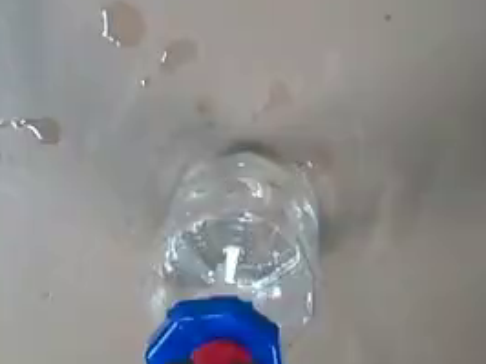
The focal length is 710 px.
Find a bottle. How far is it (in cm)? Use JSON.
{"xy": [234, 282], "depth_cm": 20.0}
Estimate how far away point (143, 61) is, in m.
0.265
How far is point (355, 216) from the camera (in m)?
0.277
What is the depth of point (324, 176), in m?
0.273
